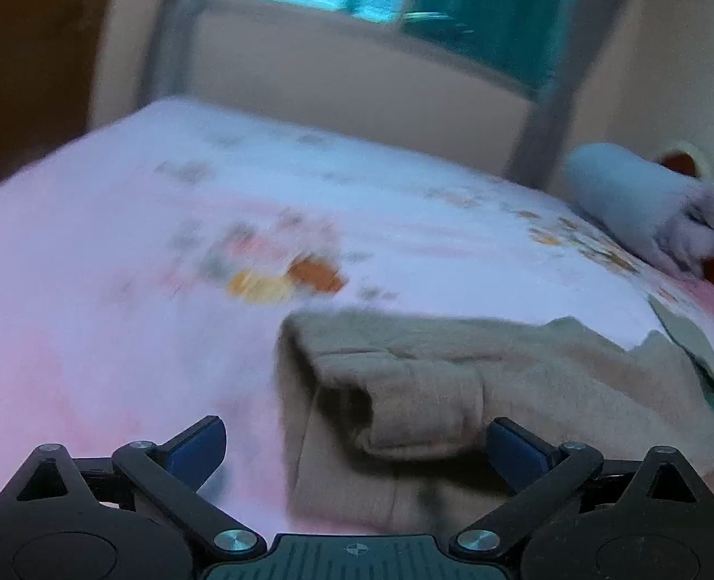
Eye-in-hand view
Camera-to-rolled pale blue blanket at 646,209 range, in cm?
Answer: Approx. 98.6 cm.
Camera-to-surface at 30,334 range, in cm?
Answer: Approx. 18.7 cm.
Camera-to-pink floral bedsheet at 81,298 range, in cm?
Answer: Approx. 23.2 cm.
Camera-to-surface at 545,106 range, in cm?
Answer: Approx. 165.8 cm.
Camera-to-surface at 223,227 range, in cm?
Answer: Approx. 39.1 cm.
